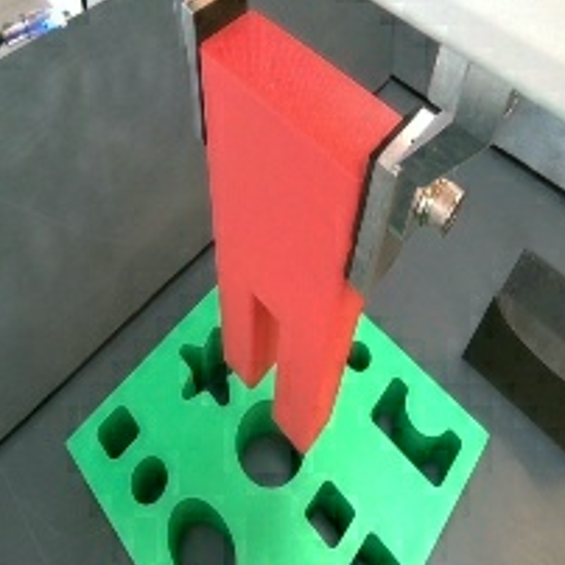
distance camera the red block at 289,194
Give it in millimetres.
138 mm
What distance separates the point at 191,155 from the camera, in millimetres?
441 mm
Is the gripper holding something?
Yes, the gripper is holding something.
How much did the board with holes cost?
I can't tell the board's price from the photo.
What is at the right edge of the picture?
A dark block with a curved face
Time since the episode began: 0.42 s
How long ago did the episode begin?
The episode began 0.42 s ago.
